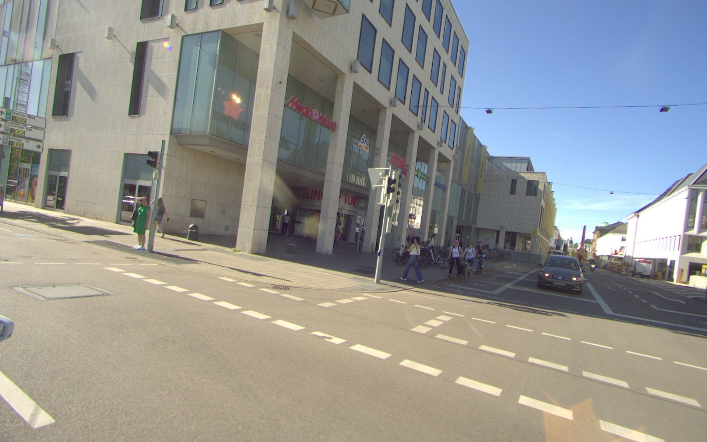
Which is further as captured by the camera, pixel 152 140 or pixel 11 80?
pixel 11 80

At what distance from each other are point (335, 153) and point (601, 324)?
44.7ft

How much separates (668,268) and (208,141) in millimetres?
66809

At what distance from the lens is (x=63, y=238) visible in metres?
12.8

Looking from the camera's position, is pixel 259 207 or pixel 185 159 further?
pixel 185 159

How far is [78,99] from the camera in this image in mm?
20754

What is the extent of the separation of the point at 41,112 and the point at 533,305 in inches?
1165

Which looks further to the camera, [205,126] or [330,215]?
[330,215]

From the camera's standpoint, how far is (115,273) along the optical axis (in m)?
7.69

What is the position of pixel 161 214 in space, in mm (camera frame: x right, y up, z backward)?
(-8334, 680, -15626)

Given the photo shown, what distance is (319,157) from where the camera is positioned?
2330 cm

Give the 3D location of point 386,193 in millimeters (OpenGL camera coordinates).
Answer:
(1003, 1137, -11472)

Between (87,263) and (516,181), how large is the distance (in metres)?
63.1

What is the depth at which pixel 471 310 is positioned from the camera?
9.19 metres

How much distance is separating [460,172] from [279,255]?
134 feet

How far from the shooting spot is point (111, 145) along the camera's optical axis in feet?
62.9

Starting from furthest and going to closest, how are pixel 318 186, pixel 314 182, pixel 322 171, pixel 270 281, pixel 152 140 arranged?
pixel 318 186 → pixel 314 182 → pixel 322 171 → pixel 152 140 → pixel 270 281

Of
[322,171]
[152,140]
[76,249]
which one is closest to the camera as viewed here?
[76,249]

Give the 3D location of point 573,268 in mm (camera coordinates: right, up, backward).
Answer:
(10074, -1655, -16736)

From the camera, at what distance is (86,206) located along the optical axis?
784 inches

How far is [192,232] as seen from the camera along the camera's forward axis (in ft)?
52.8

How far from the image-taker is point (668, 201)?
5980 centimetres

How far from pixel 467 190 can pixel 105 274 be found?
5454cm
